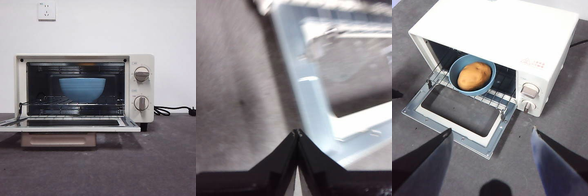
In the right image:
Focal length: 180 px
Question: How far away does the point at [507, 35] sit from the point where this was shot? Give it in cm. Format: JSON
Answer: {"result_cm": 40.7}

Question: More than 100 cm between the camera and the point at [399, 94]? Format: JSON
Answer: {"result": false}

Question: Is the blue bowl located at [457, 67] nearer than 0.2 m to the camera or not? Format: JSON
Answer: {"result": false}

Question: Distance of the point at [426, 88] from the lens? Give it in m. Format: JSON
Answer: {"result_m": 0.593}

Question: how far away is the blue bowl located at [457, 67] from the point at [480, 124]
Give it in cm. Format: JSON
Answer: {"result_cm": 17.6}

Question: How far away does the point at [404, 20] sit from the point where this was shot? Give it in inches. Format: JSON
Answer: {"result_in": 32.2}

